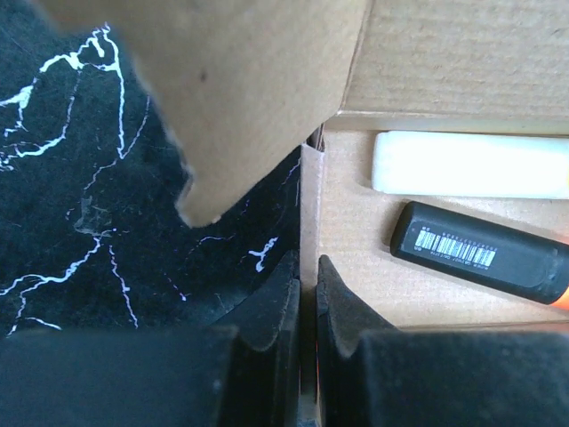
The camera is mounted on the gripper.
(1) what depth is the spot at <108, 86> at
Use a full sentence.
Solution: The z-distance from the camera to the spot at <108, 86> is 129 millimetres.
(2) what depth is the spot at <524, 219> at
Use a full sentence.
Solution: The z-distance from the camera to the spot at <524, 219> is 160 millimetres.
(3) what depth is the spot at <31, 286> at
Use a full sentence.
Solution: The z-distance from the camera to the spot at <31, 286> is 144 millimetres.
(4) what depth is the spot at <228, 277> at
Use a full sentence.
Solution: The z-distance from the camera to the spot at <228, 277> is 158 millimetres.
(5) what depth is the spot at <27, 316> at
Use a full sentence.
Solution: The z-distance from the camera to the spot at <27, 316> is 147 millimetres.
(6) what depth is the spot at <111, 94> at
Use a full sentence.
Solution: The z-distance from the camera to the spot at <111, 94> is 130 millimetres.
